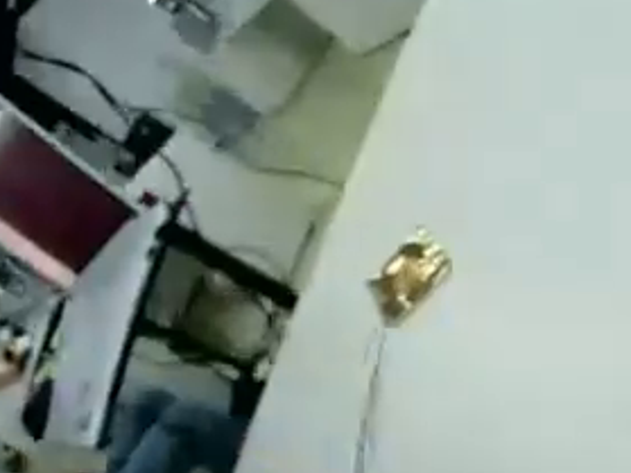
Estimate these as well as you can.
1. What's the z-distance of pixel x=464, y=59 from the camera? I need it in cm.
44.8
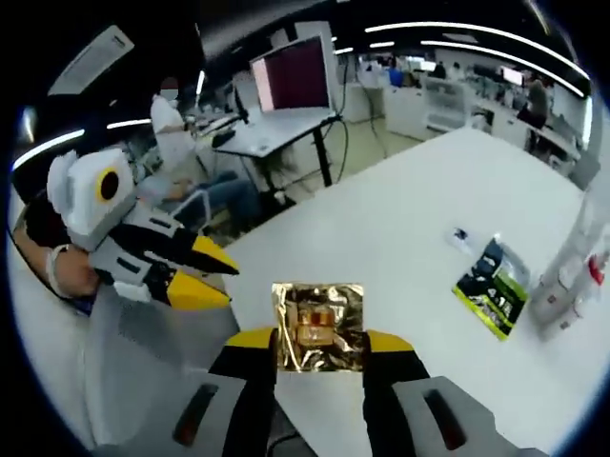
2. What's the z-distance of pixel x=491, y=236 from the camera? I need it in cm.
26.4
